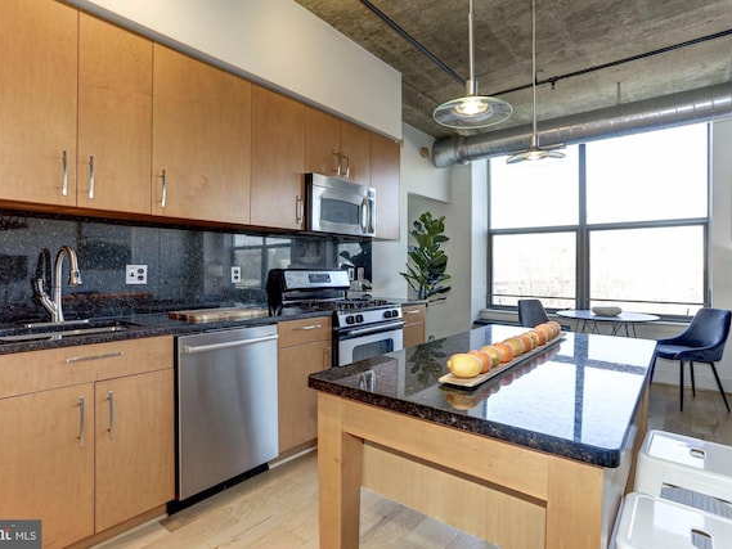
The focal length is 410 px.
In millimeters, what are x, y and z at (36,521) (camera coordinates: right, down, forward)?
(-1245, 934, 1531)

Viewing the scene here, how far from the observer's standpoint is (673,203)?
450cm

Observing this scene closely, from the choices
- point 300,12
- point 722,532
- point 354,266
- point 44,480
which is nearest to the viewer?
point 722,532

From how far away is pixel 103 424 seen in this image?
5.58 ft

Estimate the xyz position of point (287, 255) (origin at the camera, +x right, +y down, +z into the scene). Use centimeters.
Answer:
(-63, -16, 327)

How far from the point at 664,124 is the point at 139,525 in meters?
4.84

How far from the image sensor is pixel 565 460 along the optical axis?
0.79m

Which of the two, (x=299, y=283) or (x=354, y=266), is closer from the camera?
(x=299, y=283)

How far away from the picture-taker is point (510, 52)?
3.23 metres

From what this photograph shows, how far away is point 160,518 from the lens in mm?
1949

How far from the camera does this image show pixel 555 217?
5273mm

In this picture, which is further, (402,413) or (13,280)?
(13,280)

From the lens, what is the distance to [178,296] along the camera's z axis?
8.29 ft

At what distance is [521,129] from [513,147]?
20cm

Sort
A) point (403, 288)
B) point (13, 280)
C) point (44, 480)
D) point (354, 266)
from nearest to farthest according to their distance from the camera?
point (44, 480), point (13, 280), point (354, 266), point (403, 288)

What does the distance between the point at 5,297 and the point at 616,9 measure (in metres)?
3.91

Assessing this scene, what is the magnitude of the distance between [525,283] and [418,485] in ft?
15.8

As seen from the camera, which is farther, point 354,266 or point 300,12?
point 354,266

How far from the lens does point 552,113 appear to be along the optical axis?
14.6ft

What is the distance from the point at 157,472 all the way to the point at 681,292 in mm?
5158

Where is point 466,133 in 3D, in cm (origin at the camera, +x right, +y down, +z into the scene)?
(120, -169, 486)

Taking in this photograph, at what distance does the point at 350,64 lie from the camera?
3.08 meters

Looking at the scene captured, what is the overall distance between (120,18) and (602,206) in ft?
16.6
